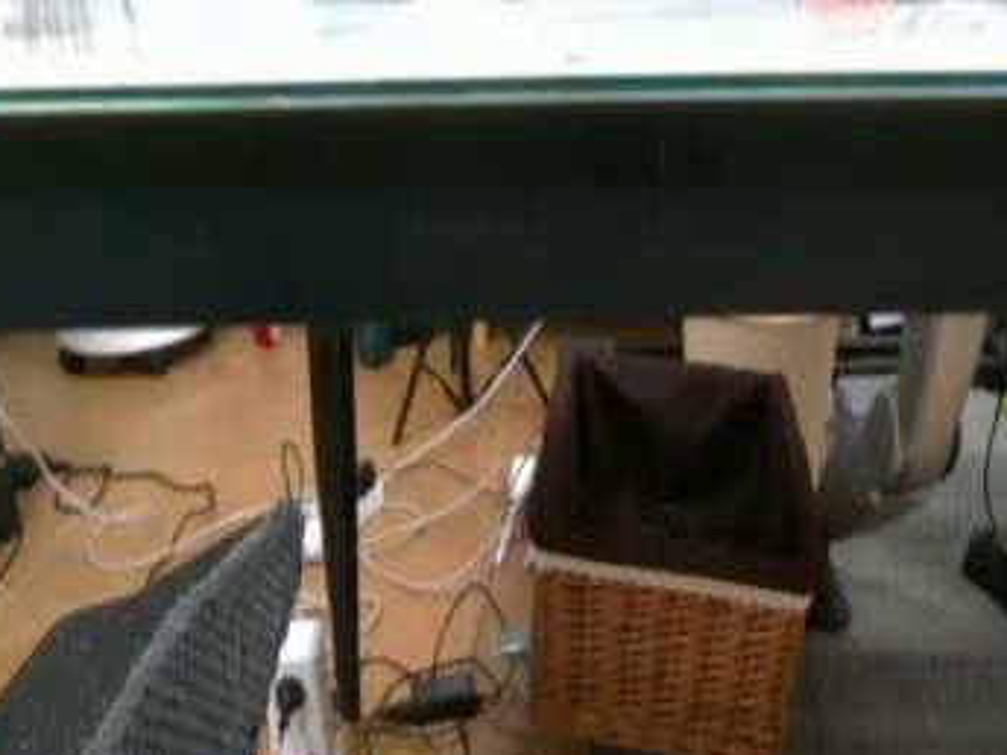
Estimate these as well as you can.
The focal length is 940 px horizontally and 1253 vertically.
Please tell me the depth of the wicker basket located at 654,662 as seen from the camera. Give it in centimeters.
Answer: 102.5
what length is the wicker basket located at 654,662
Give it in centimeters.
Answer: 28.5
